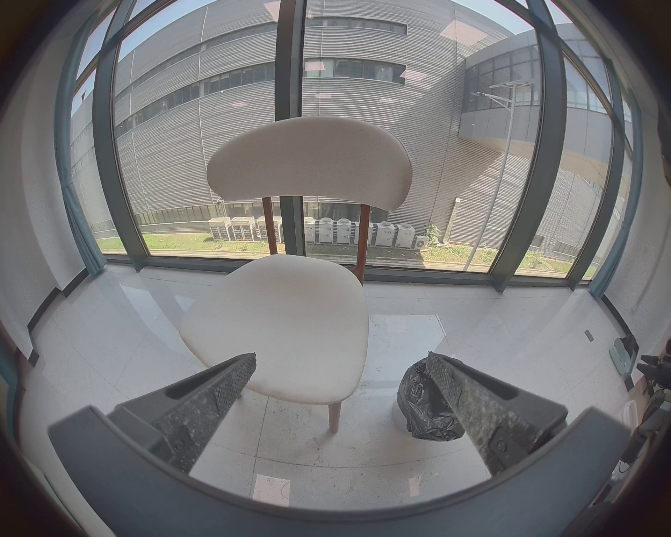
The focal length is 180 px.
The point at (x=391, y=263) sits 114.1cm from the camera.
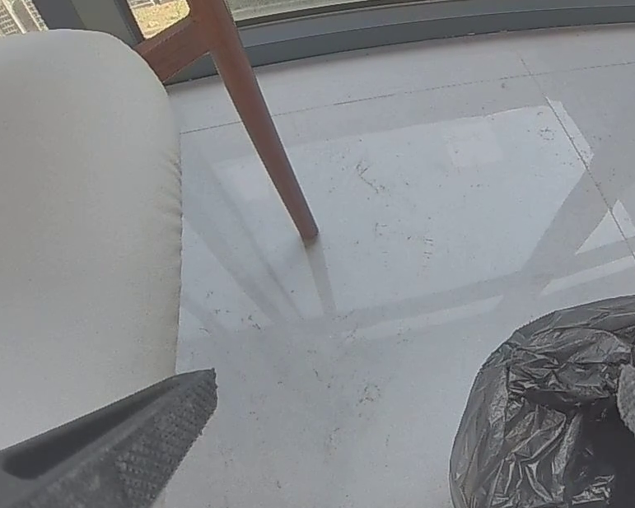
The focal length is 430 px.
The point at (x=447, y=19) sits 73.2cm from the camera.
